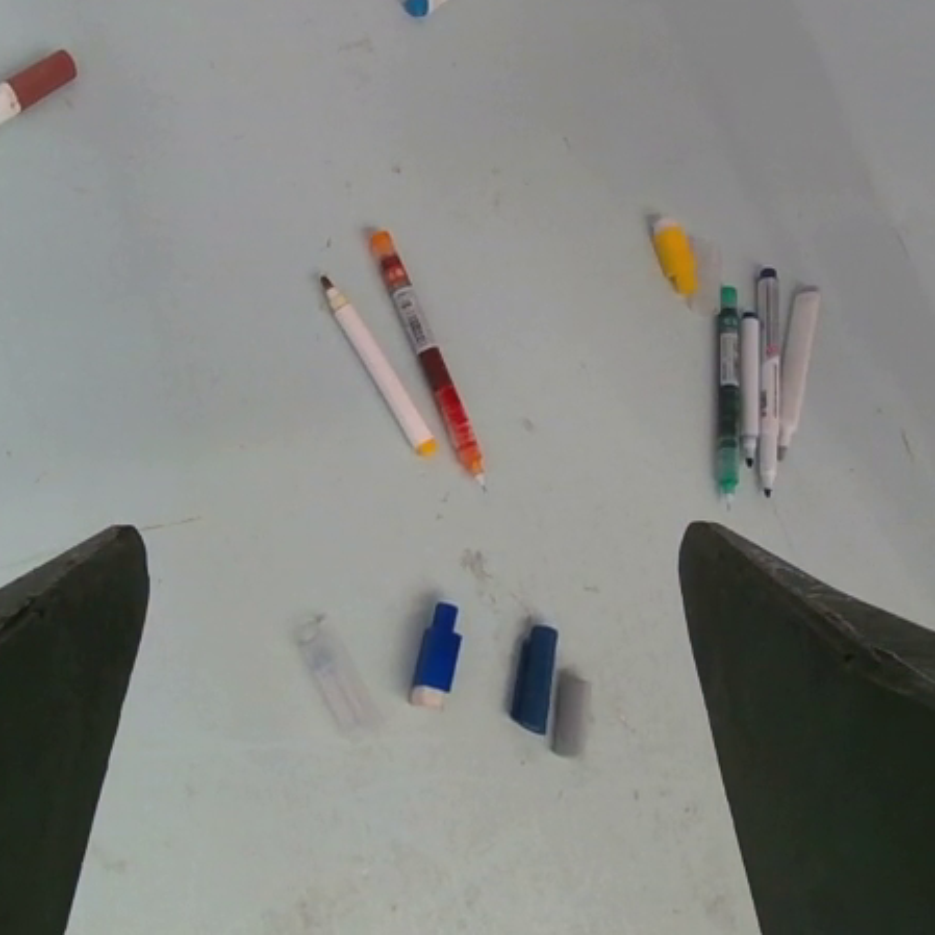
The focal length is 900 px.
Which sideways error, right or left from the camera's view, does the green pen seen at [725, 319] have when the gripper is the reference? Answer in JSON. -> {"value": "right"}
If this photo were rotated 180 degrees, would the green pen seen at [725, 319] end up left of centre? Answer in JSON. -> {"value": "yes"}
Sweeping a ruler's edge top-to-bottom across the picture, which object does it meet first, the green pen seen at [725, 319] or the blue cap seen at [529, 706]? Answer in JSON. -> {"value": "the green pen"}
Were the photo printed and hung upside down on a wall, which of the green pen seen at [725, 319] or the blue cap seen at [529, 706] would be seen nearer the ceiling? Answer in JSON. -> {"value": "the blue cap"}
